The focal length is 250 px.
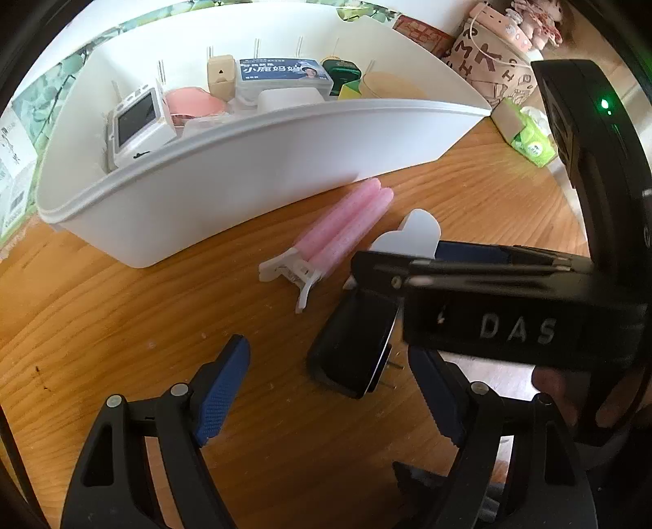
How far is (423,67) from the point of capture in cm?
18.0

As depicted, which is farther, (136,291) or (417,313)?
(136,291)

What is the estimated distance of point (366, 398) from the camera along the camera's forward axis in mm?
138

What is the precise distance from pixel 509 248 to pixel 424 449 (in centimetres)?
14.8

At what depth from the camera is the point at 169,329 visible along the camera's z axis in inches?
4.80

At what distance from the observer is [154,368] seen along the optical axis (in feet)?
0.37

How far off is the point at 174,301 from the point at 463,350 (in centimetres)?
14.4

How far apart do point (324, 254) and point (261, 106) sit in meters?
0.13

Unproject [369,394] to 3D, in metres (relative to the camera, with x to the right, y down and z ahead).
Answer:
(0.026, 0.075, 0.140)

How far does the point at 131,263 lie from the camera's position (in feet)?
0.37

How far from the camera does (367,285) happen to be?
0.12 metres

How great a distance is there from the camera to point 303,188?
0.490 feet

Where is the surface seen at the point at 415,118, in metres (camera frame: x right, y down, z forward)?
(0.053, -0.091, 0.122)

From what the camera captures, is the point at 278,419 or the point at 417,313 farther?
the point at 278,419

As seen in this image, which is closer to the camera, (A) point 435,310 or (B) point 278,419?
(A) point 435,310

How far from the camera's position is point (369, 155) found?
0.15 metres

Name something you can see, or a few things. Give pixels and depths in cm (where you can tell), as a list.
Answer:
- green tissue pack (530, 138)
- patterned bag (489, 69)
- blue box (281, 73): 16.7 cm
- white bin (265, 122): 7.8 cm
- pink hair roller clip (346, 228): 14.6 cm
- black plug adapter (351, 346): 12.2 cm

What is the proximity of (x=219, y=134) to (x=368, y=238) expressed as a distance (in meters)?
0.12
